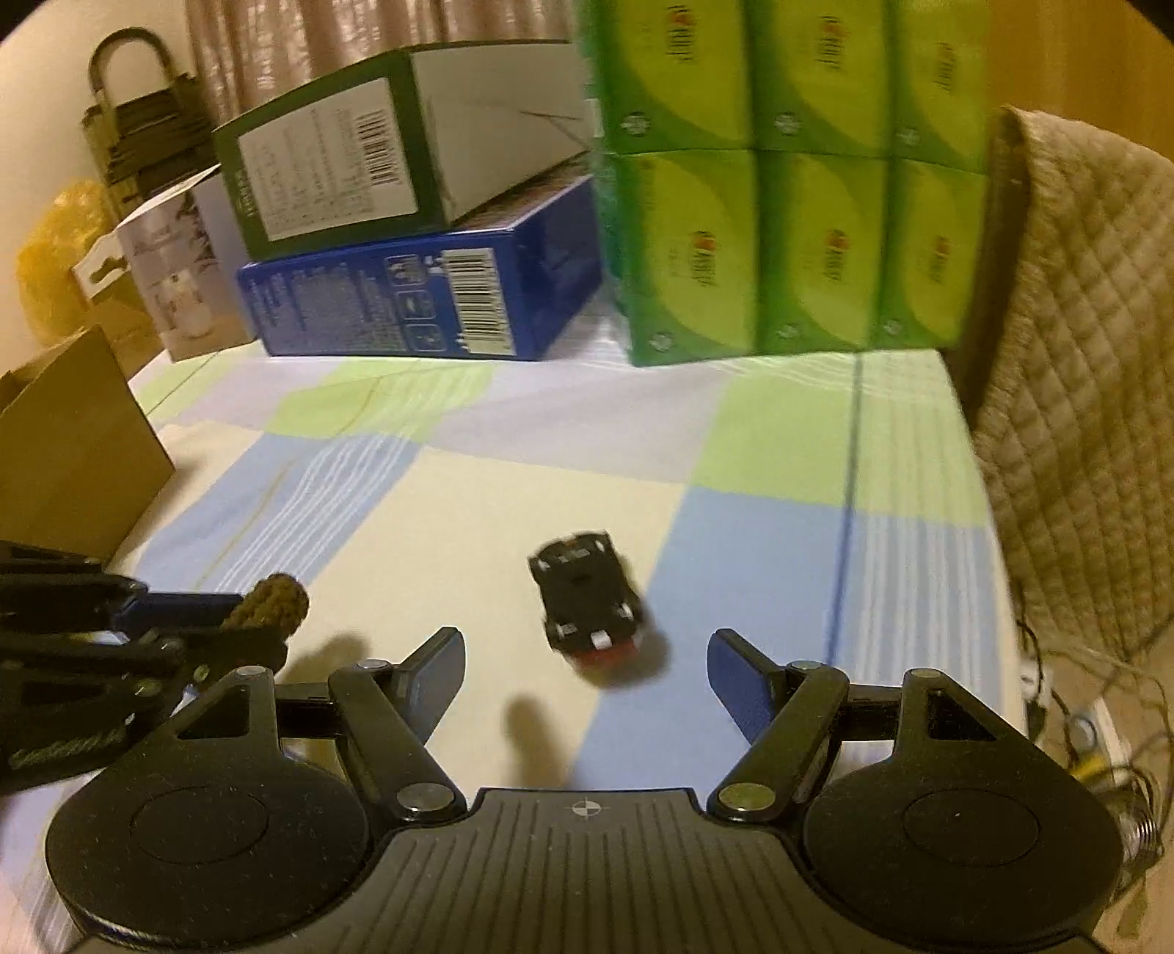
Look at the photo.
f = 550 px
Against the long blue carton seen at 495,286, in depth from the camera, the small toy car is closer.
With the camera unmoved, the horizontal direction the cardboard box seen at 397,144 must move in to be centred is right.
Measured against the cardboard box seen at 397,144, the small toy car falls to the right in the image.
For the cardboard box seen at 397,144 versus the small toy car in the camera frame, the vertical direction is up.
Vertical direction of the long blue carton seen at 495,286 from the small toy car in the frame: up
